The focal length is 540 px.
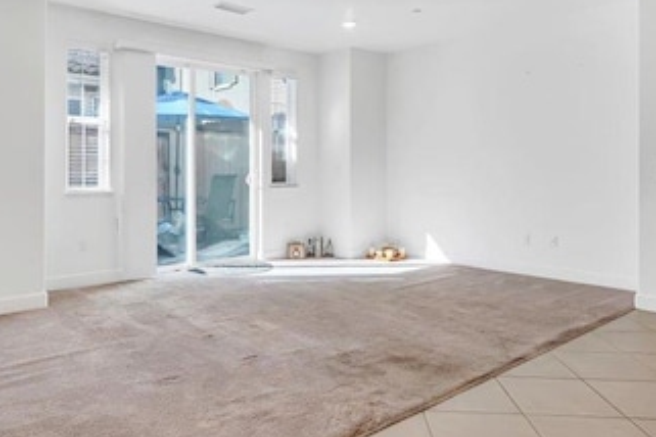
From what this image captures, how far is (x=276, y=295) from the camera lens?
16.5ft

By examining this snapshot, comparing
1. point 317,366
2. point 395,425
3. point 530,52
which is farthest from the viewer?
point 530,52

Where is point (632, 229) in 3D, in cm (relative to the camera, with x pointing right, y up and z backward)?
(277, -7, -525)

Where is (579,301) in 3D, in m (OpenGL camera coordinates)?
(2.11, -0.67, -4.89)

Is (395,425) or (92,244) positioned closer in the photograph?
(395,425)

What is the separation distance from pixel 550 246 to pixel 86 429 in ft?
15.9

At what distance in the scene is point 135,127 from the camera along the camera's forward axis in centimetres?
540

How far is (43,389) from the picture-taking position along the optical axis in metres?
2.85

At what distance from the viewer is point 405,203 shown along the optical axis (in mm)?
7180

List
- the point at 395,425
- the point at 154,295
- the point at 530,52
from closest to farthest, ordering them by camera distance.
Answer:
the point at 395,425 → the point at 154,295 → the point at 530,52

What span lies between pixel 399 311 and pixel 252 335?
1292mm

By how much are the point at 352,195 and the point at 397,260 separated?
38.8 inches

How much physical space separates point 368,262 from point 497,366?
11.5ft

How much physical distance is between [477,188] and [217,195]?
3068 millimetres

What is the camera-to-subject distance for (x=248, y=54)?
644 cm

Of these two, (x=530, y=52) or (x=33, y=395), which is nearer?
(x=33, y=395)

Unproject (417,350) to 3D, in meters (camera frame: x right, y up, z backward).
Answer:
(0.55, -0.81, -3.59)

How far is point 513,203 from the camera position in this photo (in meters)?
6.11

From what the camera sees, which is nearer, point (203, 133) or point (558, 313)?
point (558, 313)

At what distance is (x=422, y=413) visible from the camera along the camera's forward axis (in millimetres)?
2723

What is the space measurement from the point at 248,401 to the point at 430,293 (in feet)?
9.02

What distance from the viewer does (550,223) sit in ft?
19.1

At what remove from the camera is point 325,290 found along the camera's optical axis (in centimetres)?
521
